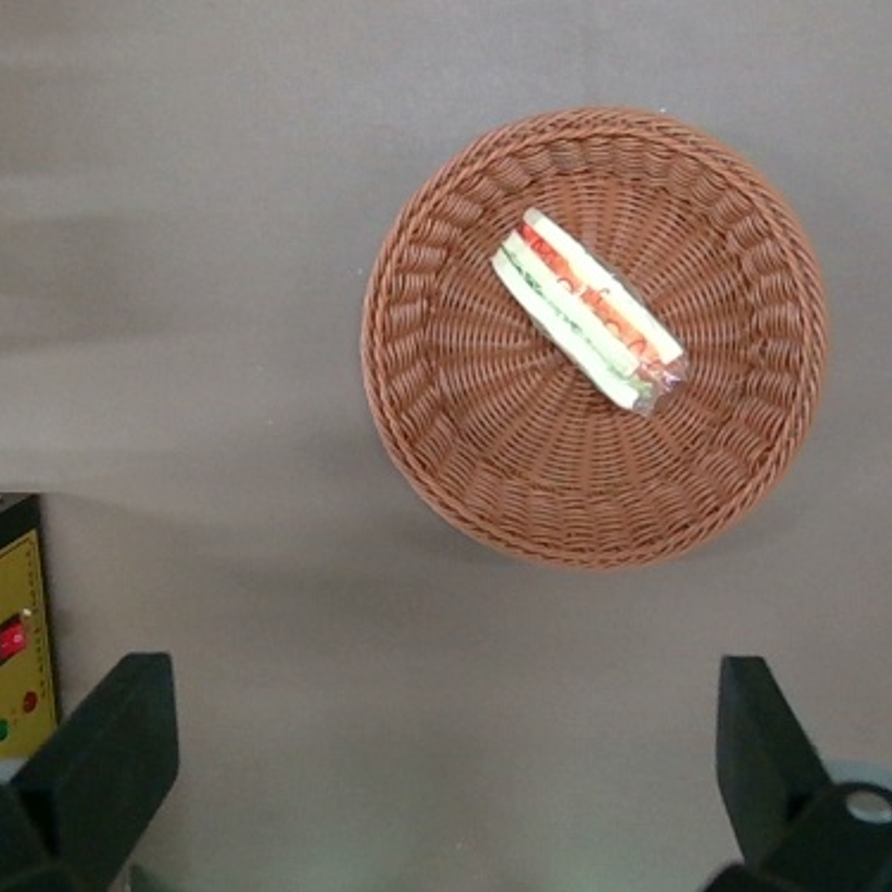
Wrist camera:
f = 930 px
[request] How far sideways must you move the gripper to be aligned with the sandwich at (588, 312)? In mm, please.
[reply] 52 millimetres right
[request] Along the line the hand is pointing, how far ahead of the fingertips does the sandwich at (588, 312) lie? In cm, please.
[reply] Approx. 38.1 centimetres
